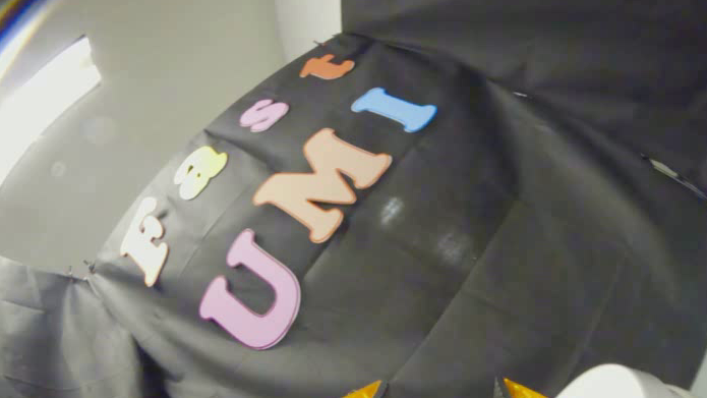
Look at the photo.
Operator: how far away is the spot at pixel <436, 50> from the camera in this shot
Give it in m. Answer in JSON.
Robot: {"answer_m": 1.244}
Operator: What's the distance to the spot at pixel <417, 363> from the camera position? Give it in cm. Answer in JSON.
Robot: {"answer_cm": 64.2}
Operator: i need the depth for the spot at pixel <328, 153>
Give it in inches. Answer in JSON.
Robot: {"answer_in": 40.8}
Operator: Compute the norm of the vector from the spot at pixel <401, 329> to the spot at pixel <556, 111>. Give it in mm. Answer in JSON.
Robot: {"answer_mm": 976}
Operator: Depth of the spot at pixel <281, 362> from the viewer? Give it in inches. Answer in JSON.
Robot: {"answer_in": 28.6}
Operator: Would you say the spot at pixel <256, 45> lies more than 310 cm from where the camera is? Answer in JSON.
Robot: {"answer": false}
